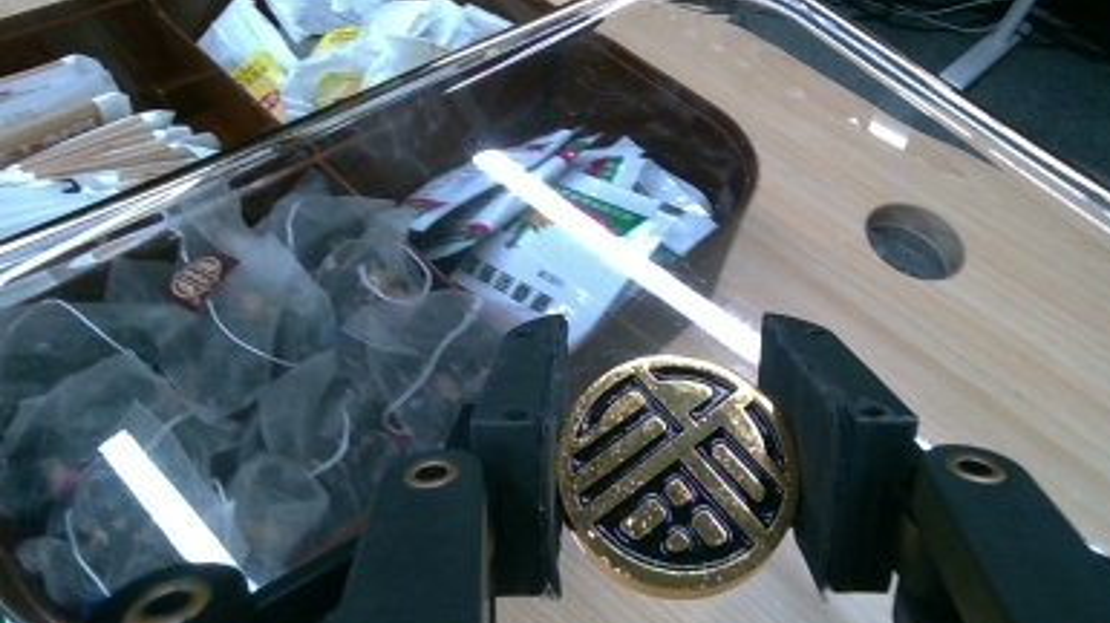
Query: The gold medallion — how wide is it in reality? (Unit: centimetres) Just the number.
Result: 3
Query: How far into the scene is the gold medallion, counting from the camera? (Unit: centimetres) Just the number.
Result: 9
